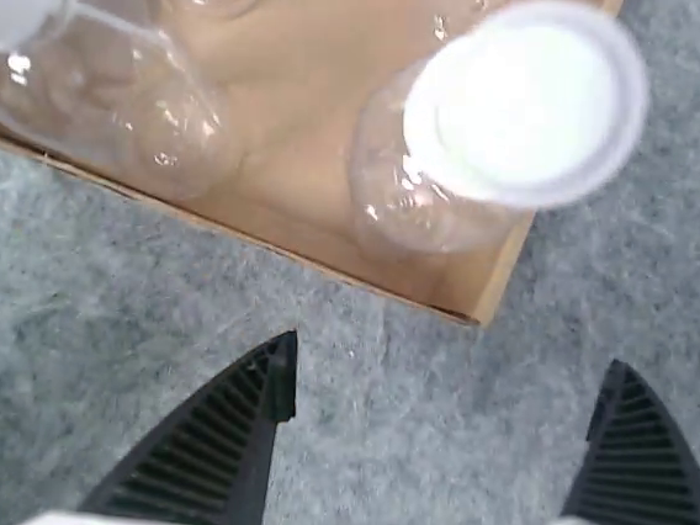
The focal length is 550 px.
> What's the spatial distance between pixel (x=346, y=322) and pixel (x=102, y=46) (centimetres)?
approximately 11.4 centimetres
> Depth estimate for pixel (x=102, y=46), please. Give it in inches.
approximately 4.2 inches
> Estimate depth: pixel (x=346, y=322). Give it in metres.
approximately 0.191 metres
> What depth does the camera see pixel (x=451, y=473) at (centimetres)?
approximately 19.1 centimetres
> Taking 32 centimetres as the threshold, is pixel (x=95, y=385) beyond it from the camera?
no
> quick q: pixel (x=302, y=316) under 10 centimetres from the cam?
no
